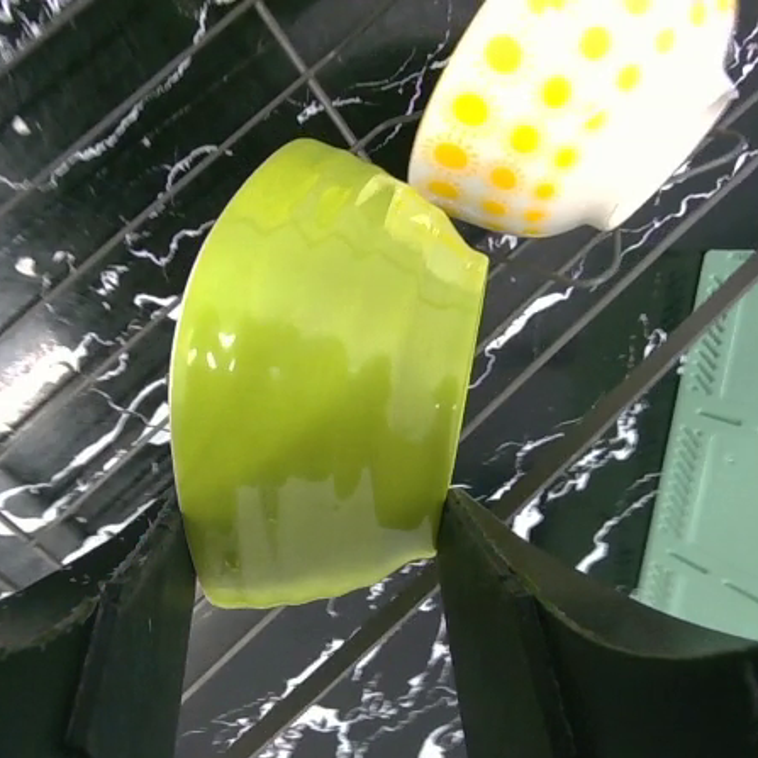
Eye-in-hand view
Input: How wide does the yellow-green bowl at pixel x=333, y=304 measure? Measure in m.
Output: 0.053 meters
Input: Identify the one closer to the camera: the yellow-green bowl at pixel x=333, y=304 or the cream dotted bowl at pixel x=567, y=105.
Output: The yellow-green bowl
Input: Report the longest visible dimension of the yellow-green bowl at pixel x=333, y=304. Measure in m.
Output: 0.092 meters
